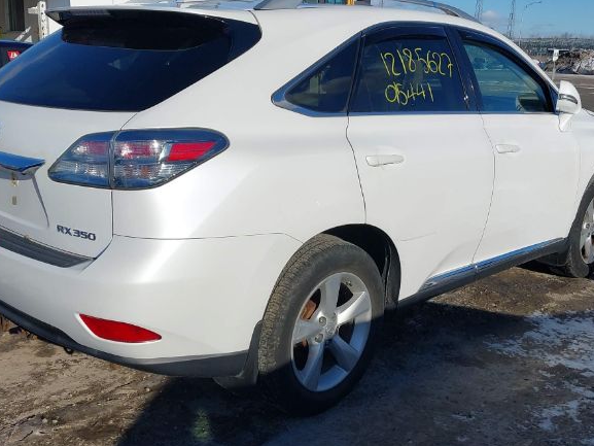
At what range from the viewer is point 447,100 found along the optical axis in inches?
142

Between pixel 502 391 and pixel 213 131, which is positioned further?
pixel 502 391

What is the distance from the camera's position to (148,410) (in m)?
3.04

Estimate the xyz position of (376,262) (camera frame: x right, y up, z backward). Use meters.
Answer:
(0.38, -0.19, -3.32)

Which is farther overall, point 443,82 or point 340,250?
point 443,82

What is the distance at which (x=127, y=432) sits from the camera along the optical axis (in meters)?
2.87

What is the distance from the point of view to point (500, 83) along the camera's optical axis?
13.5 feet

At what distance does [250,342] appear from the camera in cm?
266

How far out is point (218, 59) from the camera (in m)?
2.71

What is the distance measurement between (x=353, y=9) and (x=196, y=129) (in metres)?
1.22

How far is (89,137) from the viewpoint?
8.09 ft

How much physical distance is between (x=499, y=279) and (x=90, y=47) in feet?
11.2

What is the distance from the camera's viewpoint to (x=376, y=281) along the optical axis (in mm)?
3188

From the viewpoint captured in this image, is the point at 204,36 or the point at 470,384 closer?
the point at 204,36

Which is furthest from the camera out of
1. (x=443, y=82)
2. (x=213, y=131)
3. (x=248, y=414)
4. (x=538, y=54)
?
(x=538, y=54)

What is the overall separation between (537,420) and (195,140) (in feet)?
6.56

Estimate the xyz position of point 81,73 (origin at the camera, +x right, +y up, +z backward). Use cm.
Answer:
(-90, 63, -286)

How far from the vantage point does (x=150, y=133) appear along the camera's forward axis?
7.89 ft

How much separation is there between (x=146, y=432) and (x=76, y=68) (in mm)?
1569

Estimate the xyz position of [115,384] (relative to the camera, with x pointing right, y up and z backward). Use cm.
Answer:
(-87, -77, -327)

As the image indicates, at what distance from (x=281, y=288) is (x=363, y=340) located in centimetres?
68

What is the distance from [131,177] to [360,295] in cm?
126

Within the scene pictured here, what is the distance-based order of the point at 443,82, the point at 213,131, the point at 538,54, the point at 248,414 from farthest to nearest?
the point at 538,54 → the point at 443,82 → the point at 248,414 → the point at 213,131
